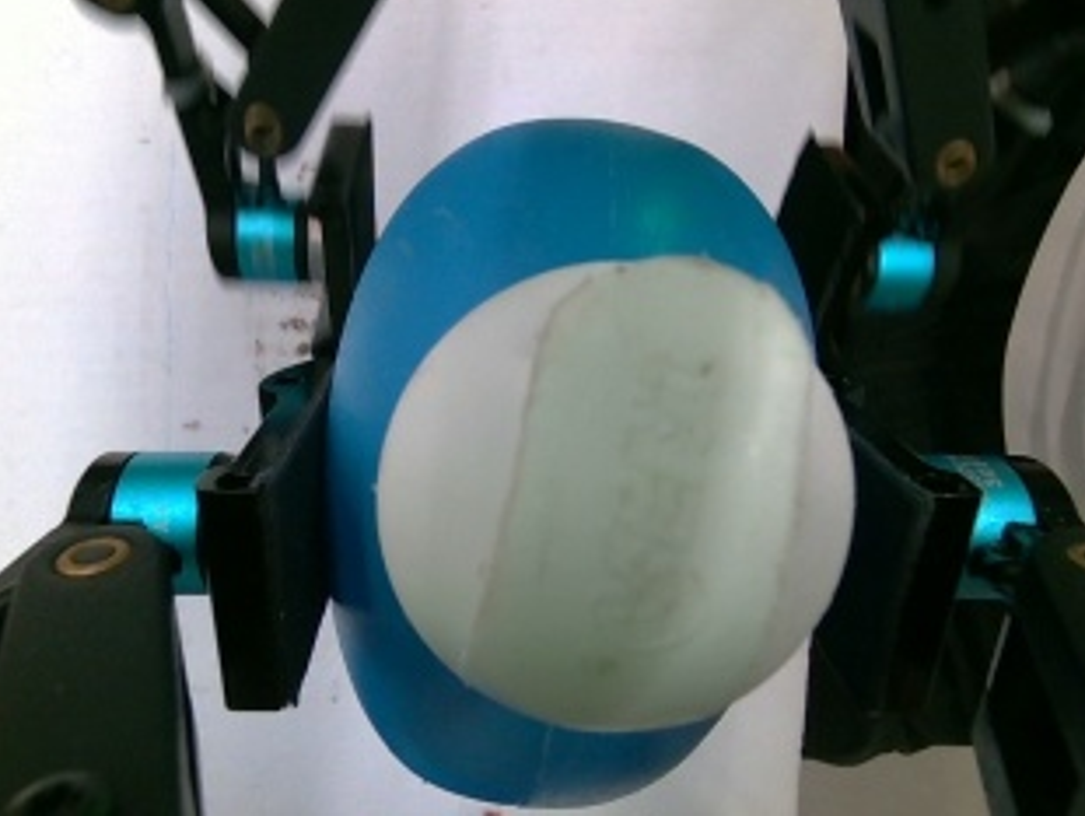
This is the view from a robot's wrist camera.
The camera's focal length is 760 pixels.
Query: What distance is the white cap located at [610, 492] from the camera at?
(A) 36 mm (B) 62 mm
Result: (B) 62 mm
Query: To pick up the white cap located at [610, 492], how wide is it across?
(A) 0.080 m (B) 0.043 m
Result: (B) 0.043 m
